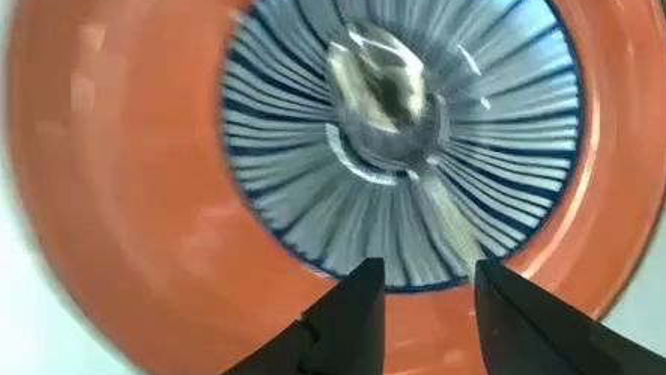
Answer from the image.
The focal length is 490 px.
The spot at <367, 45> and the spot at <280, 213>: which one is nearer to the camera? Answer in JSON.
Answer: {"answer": "spot at <280, 213>"}
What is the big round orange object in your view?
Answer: An orange plate
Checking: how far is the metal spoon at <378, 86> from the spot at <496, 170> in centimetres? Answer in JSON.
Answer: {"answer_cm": 6.0}
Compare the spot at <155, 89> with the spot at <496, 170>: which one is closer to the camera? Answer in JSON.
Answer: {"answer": "spot at <496, 170>"}
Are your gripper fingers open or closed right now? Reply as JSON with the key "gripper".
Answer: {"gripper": "open"}
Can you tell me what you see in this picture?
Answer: Two black gripper fingers are above an orange plate with a round blue-and-white striped center, where a shiny utensil lies.
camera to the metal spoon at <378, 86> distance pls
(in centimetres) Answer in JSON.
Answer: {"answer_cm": 20.3}
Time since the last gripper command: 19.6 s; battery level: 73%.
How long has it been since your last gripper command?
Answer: It has been 19.6 s since my last gripper command.
